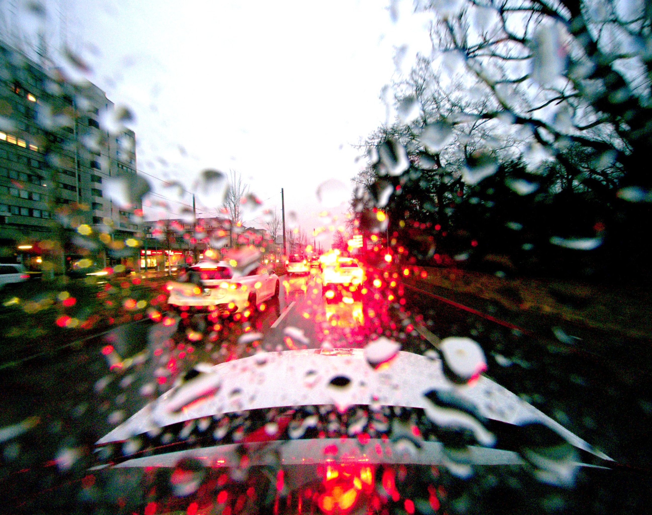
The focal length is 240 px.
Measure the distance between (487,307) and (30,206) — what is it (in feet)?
210

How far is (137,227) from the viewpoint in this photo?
62.2 meters

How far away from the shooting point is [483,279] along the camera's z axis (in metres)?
7.49

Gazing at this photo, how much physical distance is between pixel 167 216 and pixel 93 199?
38.7 meters

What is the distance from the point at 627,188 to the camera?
729 centimetres

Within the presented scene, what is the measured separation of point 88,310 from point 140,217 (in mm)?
83790

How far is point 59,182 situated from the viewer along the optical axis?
5.34 m

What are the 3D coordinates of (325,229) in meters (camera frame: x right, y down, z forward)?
(-0.96, -5.10, 46.96)

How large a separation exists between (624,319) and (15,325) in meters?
12.0

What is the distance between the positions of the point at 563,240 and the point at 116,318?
11.1 metres

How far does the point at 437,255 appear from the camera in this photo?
511 inches

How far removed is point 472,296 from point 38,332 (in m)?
11.0

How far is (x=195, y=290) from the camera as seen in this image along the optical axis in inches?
204

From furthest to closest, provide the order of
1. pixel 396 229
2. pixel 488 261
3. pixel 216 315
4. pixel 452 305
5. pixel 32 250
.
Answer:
pixel 32 250, pixel 396 229, pixel 488 261, pixel 452 305, pixel 216 315

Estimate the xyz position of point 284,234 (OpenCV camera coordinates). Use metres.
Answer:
(-5.73, -2.56, 30.18)

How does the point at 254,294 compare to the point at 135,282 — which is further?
the point at 135,282

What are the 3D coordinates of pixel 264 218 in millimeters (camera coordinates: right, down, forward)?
(-6776, -3815, 24986)

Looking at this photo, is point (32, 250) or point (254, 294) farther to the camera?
point (32, 250)

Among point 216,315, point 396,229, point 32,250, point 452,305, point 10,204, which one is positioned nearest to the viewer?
point 216,315

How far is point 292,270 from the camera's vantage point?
20.4 meters

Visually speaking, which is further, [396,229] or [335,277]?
[396,229]

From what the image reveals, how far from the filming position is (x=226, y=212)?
1521cm

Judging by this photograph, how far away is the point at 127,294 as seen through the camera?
1054 cm
